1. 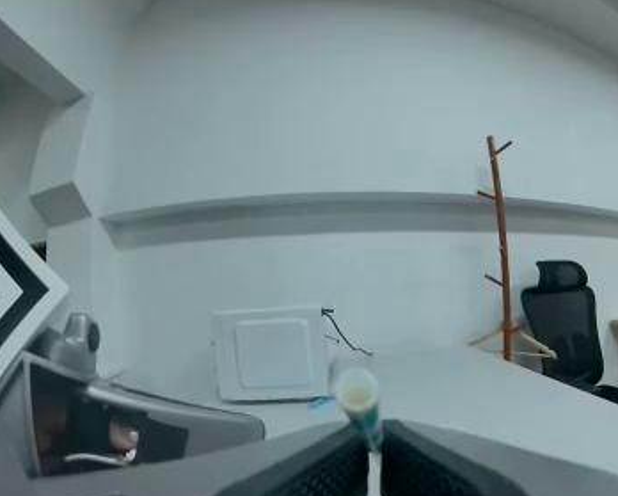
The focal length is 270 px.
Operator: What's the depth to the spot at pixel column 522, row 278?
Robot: 118 cm
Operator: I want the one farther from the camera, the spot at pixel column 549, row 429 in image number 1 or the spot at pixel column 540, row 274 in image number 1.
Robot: the spot at pixel column 540, row 274 in image number 1
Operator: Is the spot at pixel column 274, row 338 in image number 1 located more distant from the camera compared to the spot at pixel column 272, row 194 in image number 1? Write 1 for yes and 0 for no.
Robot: 0
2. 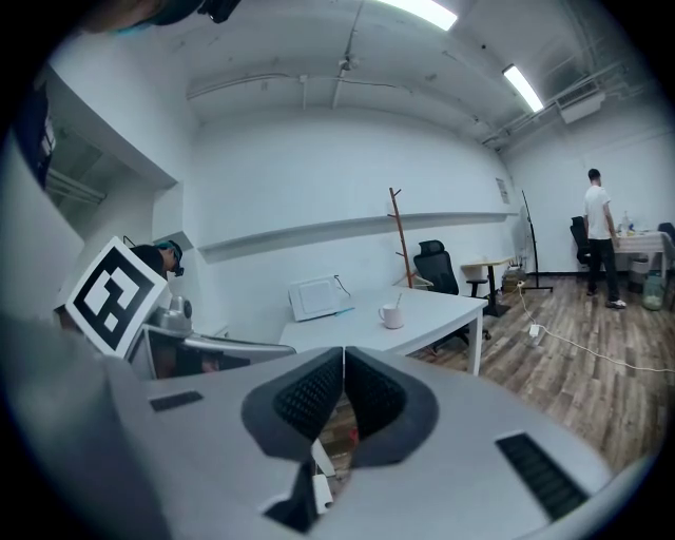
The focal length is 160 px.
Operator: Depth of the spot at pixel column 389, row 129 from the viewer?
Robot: 167 cm
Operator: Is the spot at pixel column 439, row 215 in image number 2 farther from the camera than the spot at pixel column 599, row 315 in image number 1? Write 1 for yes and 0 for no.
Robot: 1
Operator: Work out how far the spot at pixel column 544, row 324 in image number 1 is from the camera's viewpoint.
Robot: 95 cm
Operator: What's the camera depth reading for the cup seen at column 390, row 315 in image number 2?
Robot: 63 cm
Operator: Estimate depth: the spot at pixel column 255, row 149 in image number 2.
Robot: 133 cm
